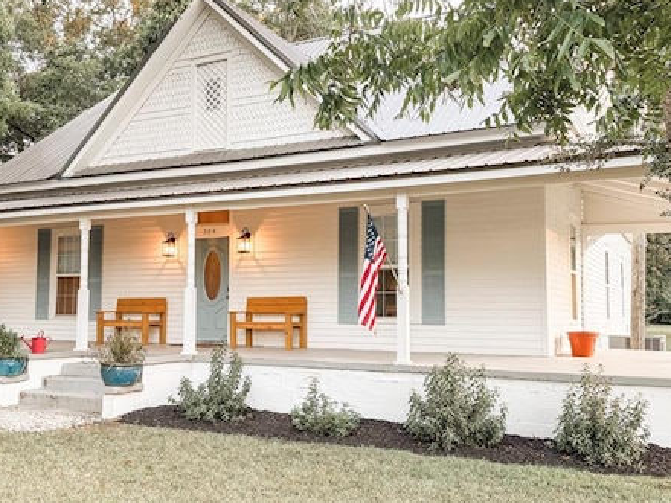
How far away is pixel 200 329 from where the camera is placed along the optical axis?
11564 mm

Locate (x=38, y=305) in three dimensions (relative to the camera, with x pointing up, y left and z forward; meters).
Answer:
(-1.10, 6.04, 12.75)

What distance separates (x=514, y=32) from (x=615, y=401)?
414 cm

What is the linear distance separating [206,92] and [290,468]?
8.35 meters

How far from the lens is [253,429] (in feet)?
24.4

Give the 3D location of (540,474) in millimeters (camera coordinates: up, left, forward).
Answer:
(-1957, -1787, 5688)

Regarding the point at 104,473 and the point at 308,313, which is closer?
the point at 104,473

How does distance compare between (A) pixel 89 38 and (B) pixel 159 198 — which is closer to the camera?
(B) pixel 159 198

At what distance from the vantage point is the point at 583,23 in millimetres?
2617

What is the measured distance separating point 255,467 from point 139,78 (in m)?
9.03

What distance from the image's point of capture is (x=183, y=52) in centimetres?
1222

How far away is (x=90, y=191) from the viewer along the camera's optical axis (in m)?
12.6

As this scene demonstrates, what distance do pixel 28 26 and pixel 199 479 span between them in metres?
21.0

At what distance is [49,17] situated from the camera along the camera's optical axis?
22.7 m

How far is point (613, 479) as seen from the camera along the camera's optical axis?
559 centimetres

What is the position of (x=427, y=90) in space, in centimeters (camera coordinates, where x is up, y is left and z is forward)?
(92, -52, 374)

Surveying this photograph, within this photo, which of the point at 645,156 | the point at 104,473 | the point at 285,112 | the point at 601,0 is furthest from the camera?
the point at 285,112

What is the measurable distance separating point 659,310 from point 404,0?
1215 inches

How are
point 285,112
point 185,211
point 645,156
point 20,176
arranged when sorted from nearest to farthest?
point 645,156 < point 185,211 < point 285,112 < point 20,176

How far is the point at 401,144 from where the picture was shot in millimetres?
10403

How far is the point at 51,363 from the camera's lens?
9346 millimetres

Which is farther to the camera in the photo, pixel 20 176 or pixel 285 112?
pixel 20 176

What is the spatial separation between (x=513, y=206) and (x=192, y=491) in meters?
6.37
